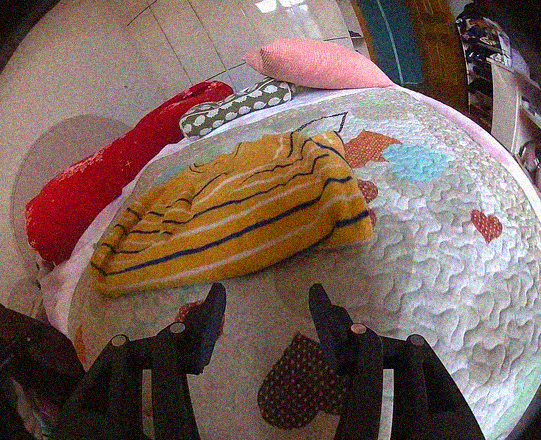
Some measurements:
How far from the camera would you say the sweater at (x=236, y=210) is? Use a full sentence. The depth at the sweater at (x=236, y=210) is 20.3 centimetres.
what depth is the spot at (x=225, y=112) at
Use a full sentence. Seen from the camera, the spot at (x=225, y=112) lies at a depth of 59.8 centimetres.
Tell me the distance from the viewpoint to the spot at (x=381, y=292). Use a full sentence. The depth at the spot at (x=381, y=292) is 13.5 centimetres.
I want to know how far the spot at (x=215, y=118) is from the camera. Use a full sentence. The spot at (x=215, y=118) is at a depth of 60.5 centimetres.
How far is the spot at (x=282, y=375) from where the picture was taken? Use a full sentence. Along the camera's viewing axis, the spot at (x=282, y=375) is 11.9 centimetres out.
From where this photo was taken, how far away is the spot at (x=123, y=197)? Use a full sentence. Measured from the camera, the spot at (x=123, y=197) is 62.2 centimetres away.
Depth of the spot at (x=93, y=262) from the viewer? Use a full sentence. The camera's distance to the spot at (x=93, y=262) comes out to 25.4 centimetres.
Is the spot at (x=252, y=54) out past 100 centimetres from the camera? no
